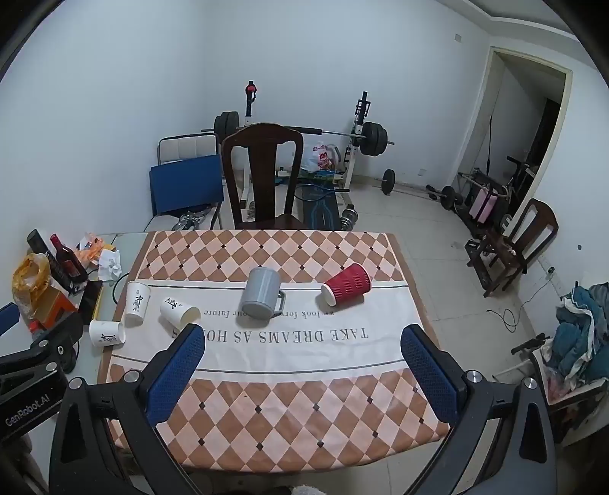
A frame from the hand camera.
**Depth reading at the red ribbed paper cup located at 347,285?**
The scene depth at the red ribbed paper cup located at 347,285 is 0.557 metres.

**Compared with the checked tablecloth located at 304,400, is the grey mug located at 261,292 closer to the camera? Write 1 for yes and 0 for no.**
0

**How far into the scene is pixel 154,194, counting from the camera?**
Looking through the camera, pixel 154,194 is about 1.140 metres away.

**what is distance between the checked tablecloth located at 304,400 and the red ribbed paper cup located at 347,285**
Between the checked tablecloth located at 304,400 and the red ribbed paper cup located at 347,285, the distance is 0.285 metres.

